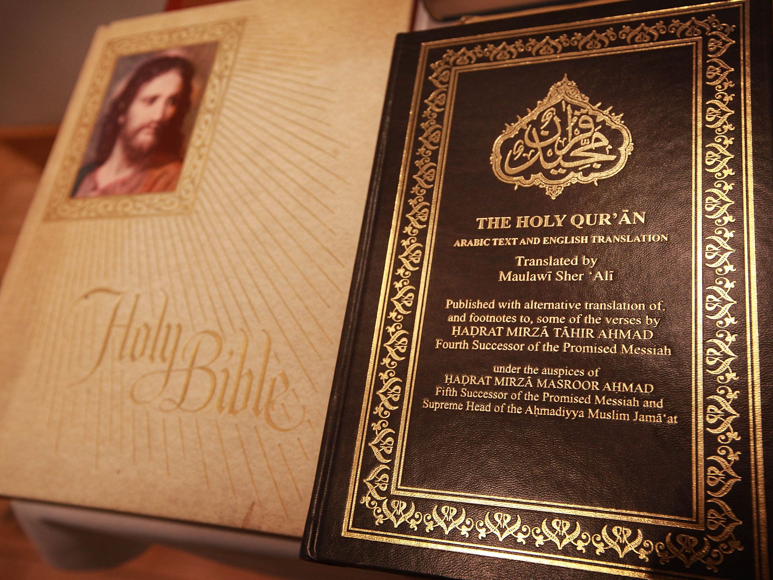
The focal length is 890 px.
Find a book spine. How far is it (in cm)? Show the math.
Pixel: (350, 324)
Edge pixels: (308, 556), (400, 34)
Apparent size = √((400 − 308)² + (556 − 34)²) = 530 px
Physical size ≈ 21.5 cm
Distance from the camera = focal length × physical size ÷ apparent size = 890 × 21.5 ÷ 530 = 36.1 cm
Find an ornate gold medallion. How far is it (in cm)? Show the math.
Pixel: (562, 143)
Edge pixels: (491, 160), (627, 127)
Apparent size = √((627 − 491)² + (160 − 127)²) = 140 px
Physical size ≈ 5.8 cm
Distance from the camera = focal length × physical size ÷ apparent size = 890 × 5.8 ÷ 140 = 36.9 cm
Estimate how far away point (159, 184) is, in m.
0.469
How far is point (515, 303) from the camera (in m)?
0.348
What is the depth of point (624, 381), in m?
0.324
